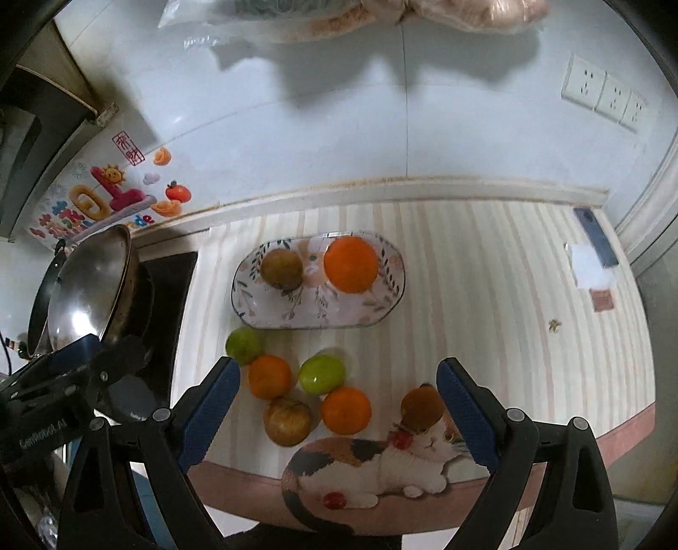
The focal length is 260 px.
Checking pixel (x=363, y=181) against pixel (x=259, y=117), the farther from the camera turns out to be pixel (x=363, y=181).
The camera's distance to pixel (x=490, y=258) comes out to 38 cm.
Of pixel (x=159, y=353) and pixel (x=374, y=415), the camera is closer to pixel (x=374, y=415).
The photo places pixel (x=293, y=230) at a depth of 48 cm.
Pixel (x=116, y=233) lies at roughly 36 cm from the camera.
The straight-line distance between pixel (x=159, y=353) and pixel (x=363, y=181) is 51 cm.
